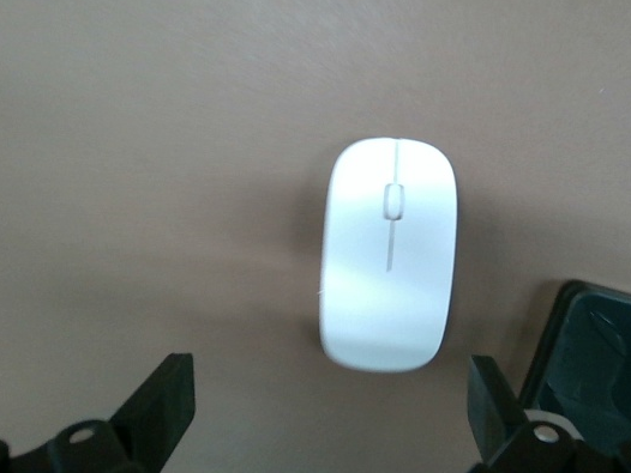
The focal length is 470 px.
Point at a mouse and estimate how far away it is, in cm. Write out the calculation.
Location: (390, 200)
Edges: (380, 372), (396, 139)
Apparent size = sqrt((396 - 380)^2 + (372 - 139)^2) = 234 px
Physical size ≈ 11.2 cm
Distance = focal length * physical size / apparent size = 470 * 11.2 / 234 = 22.5 cm
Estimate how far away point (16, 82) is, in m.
0.217
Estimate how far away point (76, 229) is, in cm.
22.9
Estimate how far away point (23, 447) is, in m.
0.249
